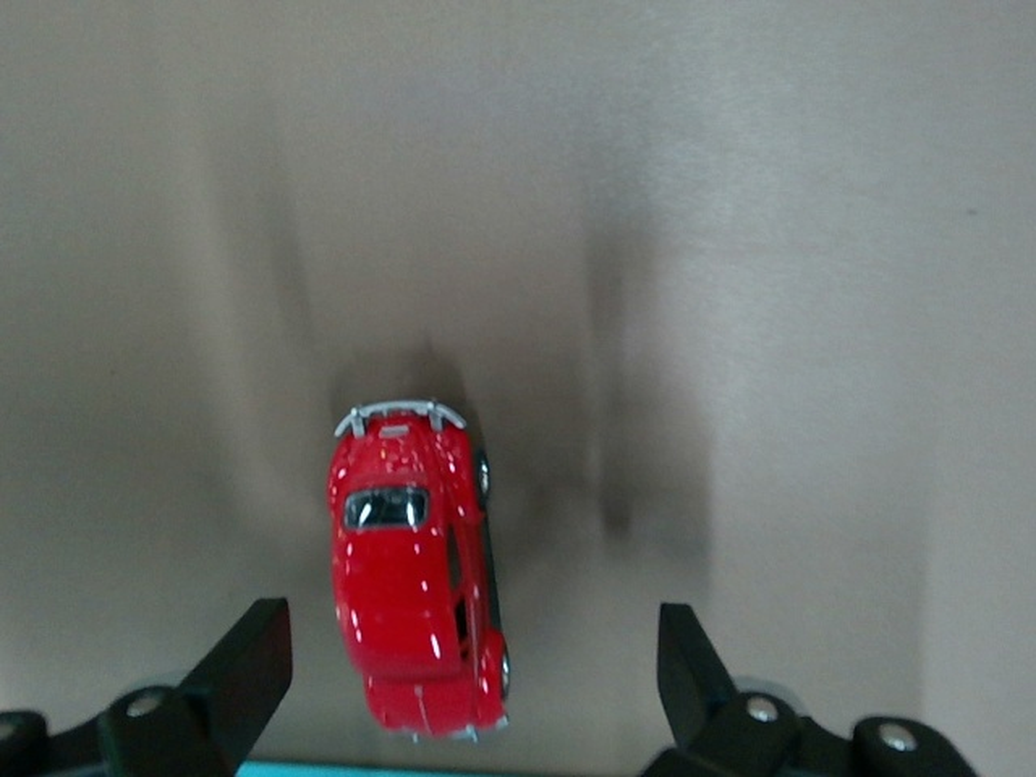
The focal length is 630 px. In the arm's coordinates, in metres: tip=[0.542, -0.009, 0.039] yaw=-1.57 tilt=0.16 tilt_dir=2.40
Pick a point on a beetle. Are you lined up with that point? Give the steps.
Beetle: at (415, 572)
Going straight down, the gripper lands at: (501, 543)
Gap right in the image ≈ -0.019 m
Gap up in the image ≈ 0.009 m, after correcting for the viewing angle (in raw pixels, the point is below the landing spot)
Image right, in the arm's axes = (cos(yaw), sin(yaw)) = (cos(-1.57), sin(-1.57)) = (0.001, -1.000)
Image up, in the arm's axes = (-sin(yaw), cos(yaw)) = (1.000, 0.001)
Move = gap right × image right + gap up × image up = -0.019 × (0.001, -1.000) + 0.009 × (1.000, 0.001) = (0.009, 0.019) m
Target = tip + move = (0.542, -0.009) + (0.009, 0.019) = (0.551, 0.010) m
Distance to move = √(0.009² + 0.019²) = 0.021 m
Lined up (within 0.02 m)? 0.021 ≥ 0.02, so no
